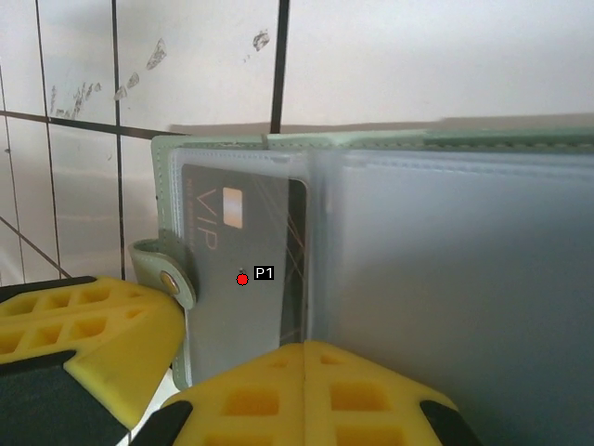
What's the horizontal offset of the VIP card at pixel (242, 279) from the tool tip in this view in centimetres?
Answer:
1.8 centimeters to the left
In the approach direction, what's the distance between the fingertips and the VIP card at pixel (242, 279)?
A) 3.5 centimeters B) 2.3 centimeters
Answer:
B
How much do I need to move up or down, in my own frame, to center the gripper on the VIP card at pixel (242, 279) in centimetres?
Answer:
1.0 centimeters up
